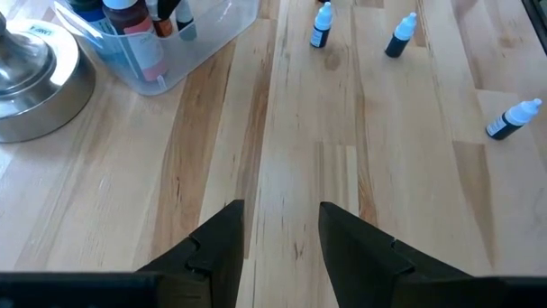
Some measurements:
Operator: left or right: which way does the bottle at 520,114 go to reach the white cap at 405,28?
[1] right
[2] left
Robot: [2] left
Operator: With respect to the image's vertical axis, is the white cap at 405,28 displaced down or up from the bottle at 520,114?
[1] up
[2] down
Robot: [1] up
